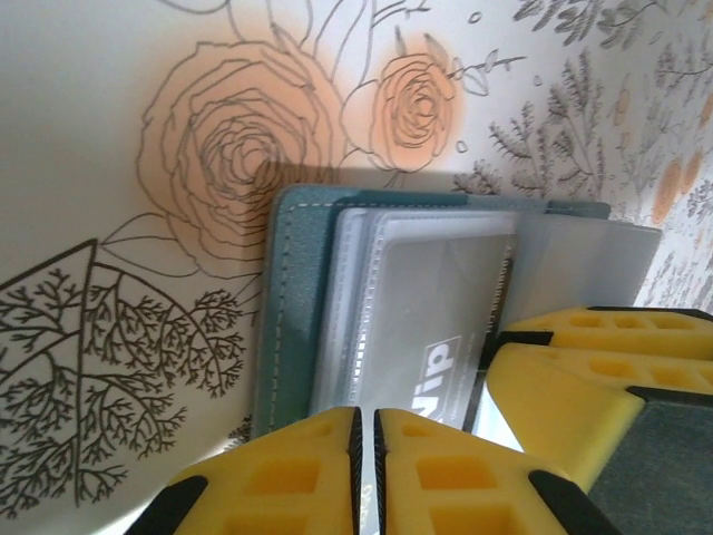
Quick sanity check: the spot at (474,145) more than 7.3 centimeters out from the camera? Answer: yes
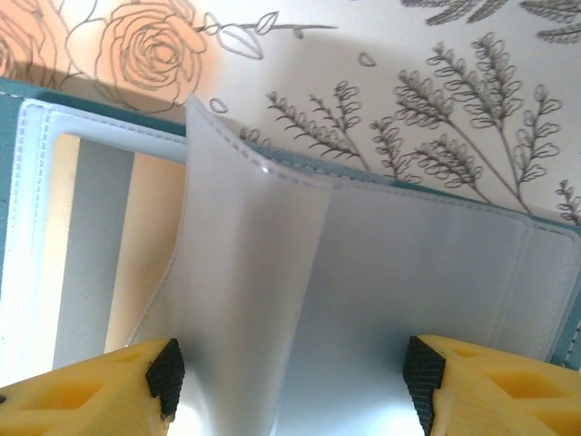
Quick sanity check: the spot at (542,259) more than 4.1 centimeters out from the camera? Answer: yes
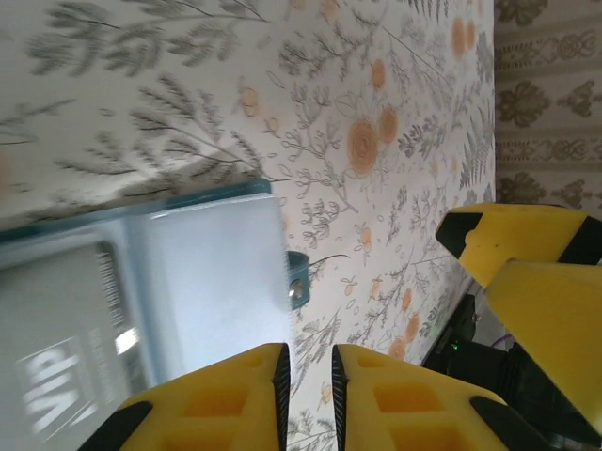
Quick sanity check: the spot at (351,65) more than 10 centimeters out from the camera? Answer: yes
